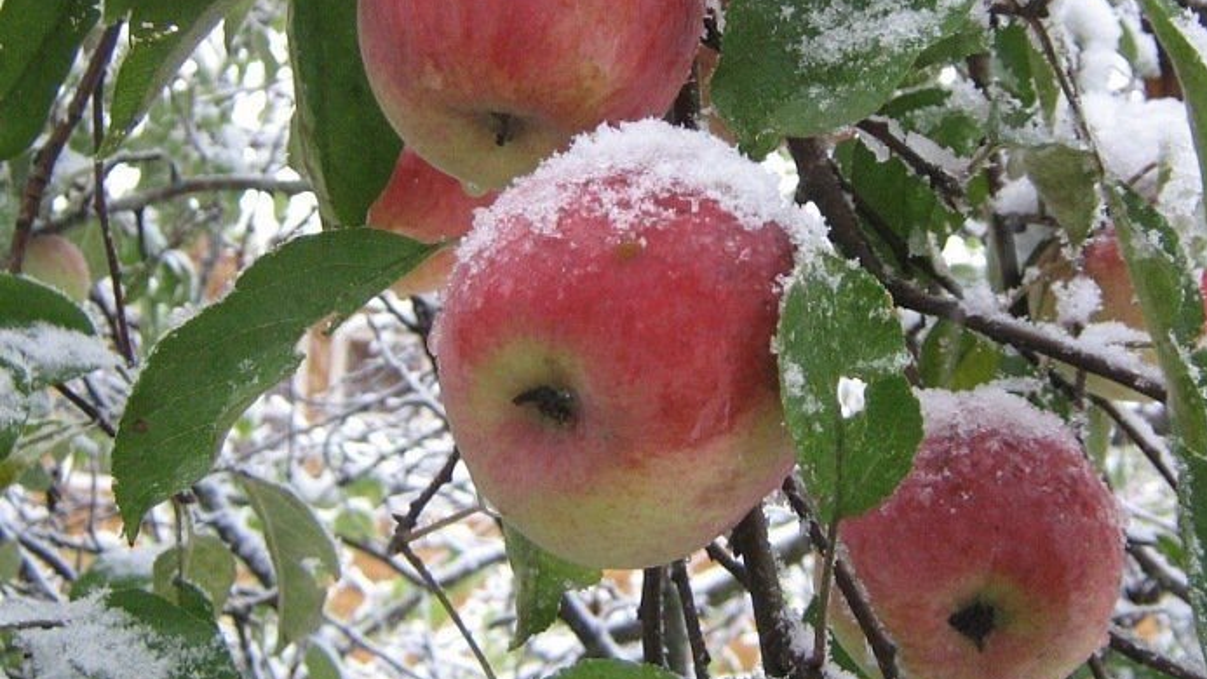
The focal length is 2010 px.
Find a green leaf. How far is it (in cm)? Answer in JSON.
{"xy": [241, 357], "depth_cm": 37.3}
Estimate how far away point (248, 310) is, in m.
0.375
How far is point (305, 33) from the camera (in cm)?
40.2
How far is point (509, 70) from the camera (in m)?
0.354
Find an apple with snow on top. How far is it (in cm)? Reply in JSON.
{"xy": [624, 343], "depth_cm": 33.4}
